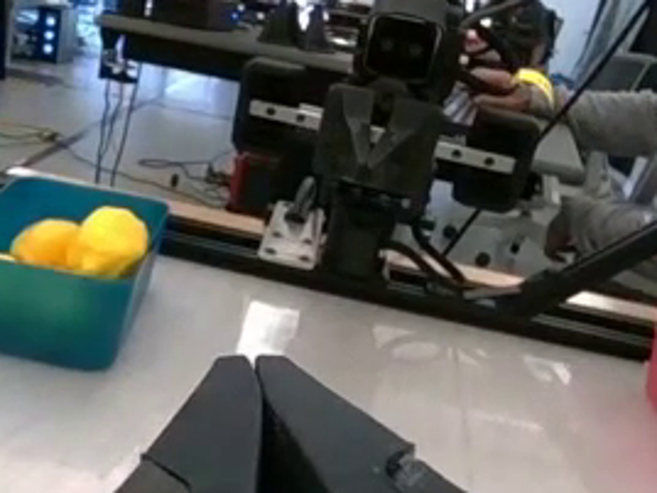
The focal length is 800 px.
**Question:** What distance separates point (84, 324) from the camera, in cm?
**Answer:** Maybe 46.8 centimeters.

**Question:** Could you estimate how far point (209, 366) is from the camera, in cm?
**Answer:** Roughly 53.3 centimeters from the viewpoint.

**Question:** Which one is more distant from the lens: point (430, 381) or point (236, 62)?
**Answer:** Looks like point (236, 62).

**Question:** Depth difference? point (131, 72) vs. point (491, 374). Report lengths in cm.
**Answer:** 71.4 centimeters farther.

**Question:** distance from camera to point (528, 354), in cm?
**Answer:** Around 68.1 centimeters.

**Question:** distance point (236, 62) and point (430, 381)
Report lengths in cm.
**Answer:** Looks like 78.1 centimeters.

